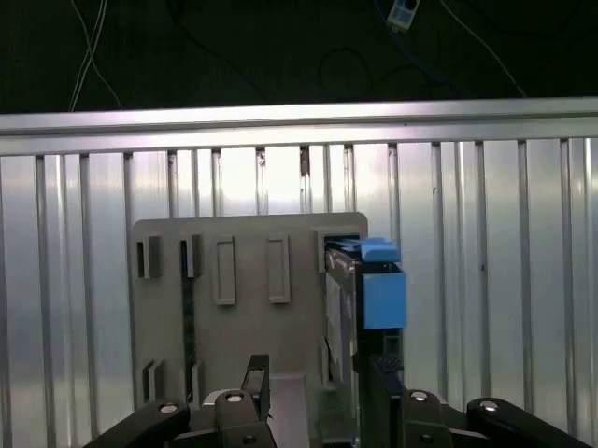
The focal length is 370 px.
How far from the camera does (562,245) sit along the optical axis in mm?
336

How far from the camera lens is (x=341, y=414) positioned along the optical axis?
0.316m

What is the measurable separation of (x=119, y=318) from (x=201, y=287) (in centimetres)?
8.3

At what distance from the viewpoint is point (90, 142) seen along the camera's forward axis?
33.3cm

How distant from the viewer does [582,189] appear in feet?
1.104

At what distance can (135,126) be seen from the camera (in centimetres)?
33.3

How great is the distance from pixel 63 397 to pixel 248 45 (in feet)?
3.617

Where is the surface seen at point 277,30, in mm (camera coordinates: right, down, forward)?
(-59, -622, 1158)

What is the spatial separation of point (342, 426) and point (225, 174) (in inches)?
9.31

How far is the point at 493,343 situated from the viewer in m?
0.335

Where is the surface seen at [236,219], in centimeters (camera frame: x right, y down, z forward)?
(-5.3, -0.7, 32.6)

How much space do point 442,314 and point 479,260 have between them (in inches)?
2.36

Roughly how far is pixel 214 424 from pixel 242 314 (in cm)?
21.7

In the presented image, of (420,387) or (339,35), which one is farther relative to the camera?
(339,35)

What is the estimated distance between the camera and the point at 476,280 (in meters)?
0.336

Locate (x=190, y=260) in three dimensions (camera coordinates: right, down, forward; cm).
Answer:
(-8.7, 2.7, 30.3)

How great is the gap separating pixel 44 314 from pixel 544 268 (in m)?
0.457

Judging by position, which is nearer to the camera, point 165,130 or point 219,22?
point 165,130

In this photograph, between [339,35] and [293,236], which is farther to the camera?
[339,35]

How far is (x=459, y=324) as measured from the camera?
336mm

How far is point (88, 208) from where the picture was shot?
0.334 metres
